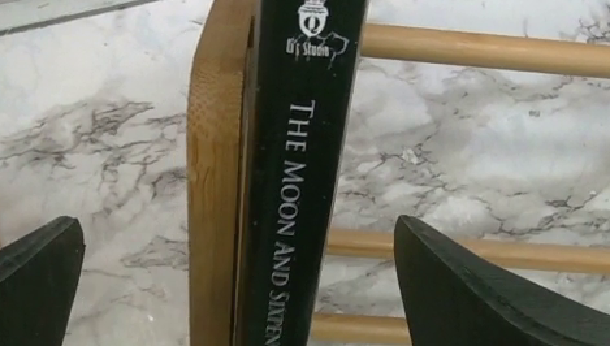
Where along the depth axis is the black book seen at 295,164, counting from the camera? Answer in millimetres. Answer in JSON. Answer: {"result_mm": 98}
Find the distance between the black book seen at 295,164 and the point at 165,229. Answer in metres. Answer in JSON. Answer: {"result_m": 0.263}
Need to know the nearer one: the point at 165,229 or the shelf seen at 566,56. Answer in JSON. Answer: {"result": "shelf seen at 566,56"}
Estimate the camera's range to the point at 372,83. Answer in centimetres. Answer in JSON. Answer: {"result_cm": 37.7}
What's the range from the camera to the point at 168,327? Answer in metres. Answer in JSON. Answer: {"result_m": 0.334}
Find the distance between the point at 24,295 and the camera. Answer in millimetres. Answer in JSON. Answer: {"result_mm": 108}
